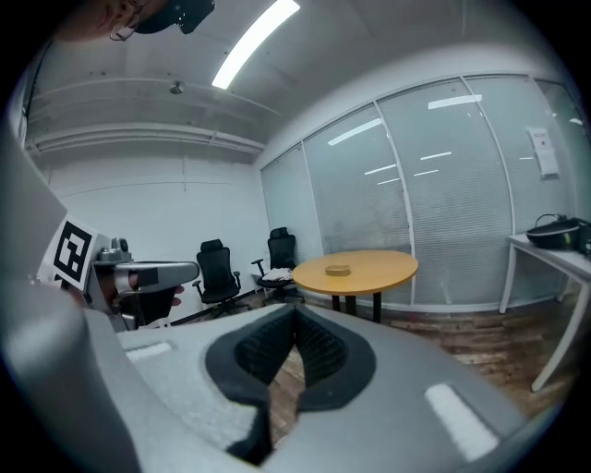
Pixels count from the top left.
depth of the spot at x=236, y=205: 247 cm
closest to lens, the spot at x=183, y=237 or the spot at x=336, y=124: the spot at x=336, y=124
depth reading for the spot at x=187, y=295: 175 cm
camera depth of the spot at x=239, y=115: 200 cm
the spot at x=424, y=198 observed depth: 104 cm
the spot at x=288, y=237 depth value: 223 cm
